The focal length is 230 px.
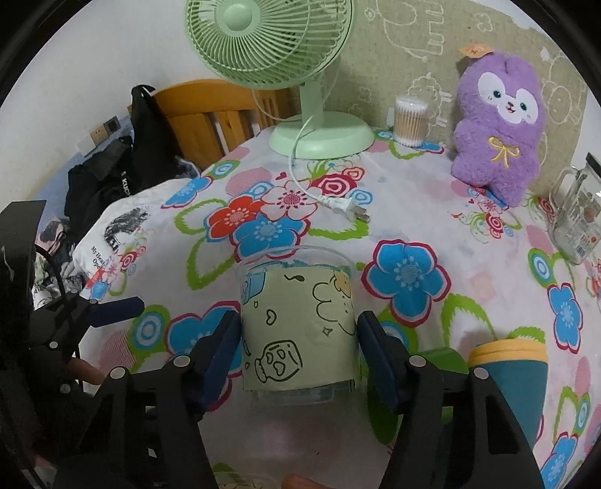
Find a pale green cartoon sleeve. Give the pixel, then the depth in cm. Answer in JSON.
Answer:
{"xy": [297, 324], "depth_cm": 9.9}

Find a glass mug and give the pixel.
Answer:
(579, 222)

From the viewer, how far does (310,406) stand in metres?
0.130

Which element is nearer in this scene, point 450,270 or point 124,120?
point 450,270

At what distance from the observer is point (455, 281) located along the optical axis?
0.554 ft

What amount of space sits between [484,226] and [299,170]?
244mm

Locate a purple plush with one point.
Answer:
(500, 124)

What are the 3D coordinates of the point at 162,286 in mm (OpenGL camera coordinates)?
(-139, -30, -205)

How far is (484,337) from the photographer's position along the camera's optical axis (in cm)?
13.3

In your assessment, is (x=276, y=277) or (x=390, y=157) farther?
(x=390, y=157)

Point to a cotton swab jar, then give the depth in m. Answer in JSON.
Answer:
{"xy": [409, 120], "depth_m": 0.283}

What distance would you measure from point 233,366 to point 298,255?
0.110 meters

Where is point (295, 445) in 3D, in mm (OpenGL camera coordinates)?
(-2, -123, -113)

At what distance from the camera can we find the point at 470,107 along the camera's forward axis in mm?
190

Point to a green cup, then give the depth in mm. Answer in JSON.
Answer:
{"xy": [447, 361], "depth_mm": 93}

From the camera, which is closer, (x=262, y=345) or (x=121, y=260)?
(x=262, y=345)

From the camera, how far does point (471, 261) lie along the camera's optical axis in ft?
0.584

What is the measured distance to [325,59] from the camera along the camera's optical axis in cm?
18.2

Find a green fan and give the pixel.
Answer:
[271, 41]

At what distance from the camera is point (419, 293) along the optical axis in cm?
16.9

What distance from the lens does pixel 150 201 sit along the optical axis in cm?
48.9

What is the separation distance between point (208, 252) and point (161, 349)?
0.108 metres

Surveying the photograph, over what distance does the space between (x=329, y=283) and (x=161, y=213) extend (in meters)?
0.282
